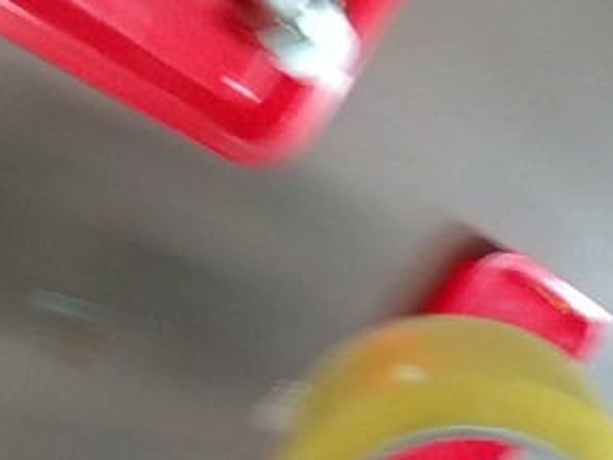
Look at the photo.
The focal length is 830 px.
> What distance is there between the surface at <375, 254> and the surface at <267, 431>? (in cm)
15.5
> What distance separates the surface at <220, 395> from the surface at <220, 162>? (in cm)
17.7
> the camera and the surface at <560, 52> less than 30 cm apart?
No.
> Depth to the surface at <220, 395>, please. (in cm)
55.3
